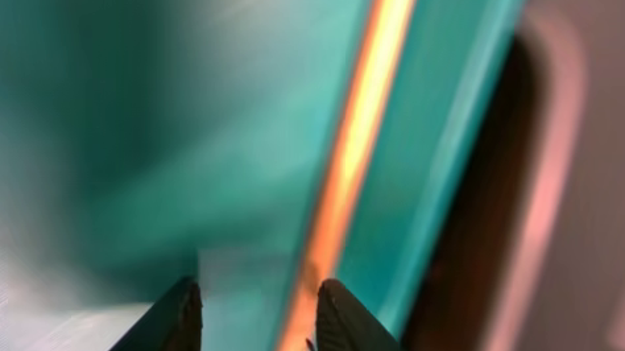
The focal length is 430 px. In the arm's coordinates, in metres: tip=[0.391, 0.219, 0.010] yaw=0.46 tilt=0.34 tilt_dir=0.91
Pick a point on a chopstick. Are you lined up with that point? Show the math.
Chopstick: pixel (361, 119)
Going straight down, the gripper lands at: (244, 277)
Error right in the image: about 0.028 m
Error up in the image: about 0.038 m
Image right, in the arm's axes = (cos(yaw), sin(yaw)) = (cos(0.46), sin(0.46)) = (0.896, 0.444)
Image up, in the arm's axes = (-sin(yaw), cos(yaw)) = (-0.444, 0.896)
Move = error right * image right + error up * image up = 0.028 * (0.896, 0.444) + 0.038 * (-0.444, 0.896) = (0.008, 0.046) m
New position = tip + move = (0.391, 0.219) + (0.008, 0.046) = (0.399, 0.265) m
Distance to move = sqrt(0.008^2 + 0.046^2) = 0.047 m
Lined up (within 0.02 m)? 0.047 >= 0.02, so no
